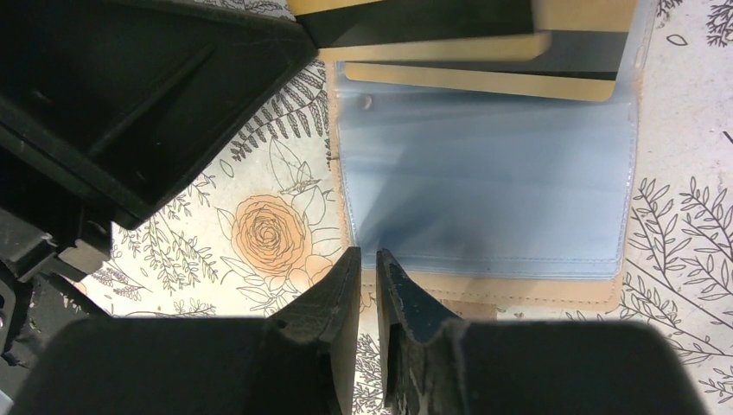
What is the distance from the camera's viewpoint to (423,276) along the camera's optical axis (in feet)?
0.50

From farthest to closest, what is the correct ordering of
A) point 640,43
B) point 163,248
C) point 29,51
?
1. point 163,248
2. point 640,43
3. point 29,51

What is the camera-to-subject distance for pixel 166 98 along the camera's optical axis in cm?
11.1

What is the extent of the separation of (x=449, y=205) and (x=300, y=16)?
8.5 centimetres

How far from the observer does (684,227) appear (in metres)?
0.12

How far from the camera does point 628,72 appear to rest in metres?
0.12

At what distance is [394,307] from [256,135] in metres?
0.10

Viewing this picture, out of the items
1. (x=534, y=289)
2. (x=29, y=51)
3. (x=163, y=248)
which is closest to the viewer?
(x=29, y=51)

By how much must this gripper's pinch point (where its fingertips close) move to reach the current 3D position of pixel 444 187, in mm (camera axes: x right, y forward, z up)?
(28, -10, 27)

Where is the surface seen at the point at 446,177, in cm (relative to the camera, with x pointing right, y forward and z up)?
(2.8, 13.8, 1.3)

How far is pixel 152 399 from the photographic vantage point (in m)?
0.03

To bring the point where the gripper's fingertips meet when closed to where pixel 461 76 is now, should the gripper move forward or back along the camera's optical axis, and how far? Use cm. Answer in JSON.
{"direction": "back", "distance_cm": 3.0}

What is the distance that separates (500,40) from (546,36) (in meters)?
0.01

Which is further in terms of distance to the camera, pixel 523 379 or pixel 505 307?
pixel 505 307

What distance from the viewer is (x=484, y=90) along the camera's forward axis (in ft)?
0.39

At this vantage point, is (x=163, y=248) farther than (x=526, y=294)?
Yes

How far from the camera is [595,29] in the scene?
0.359ft

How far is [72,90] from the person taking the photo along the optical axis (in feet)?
0.32

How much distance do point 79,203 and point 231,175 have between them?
2.74 inches

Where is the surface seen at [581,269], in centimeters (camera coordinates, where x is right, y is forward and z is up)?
(7.7, 13.5, -2.1)

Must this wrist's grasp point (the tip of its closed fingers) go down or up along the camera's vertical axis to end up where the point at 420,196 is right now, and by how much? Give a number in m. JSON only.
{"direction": "up", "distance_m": 0.024}

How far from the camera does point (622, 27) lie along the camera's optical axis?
0.11 m

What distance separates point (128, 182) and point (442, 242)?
0.351ft

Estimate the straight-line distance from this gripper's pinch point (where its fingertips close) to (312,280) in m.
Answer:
0.04

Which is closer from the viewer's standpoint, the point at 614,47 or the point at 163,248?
the point at 614,47

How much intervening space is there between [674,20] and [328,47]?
10.6 centimetres

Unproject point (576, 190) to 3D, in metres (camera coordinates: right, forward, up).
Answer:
(0.071, 0.127, 0.007)
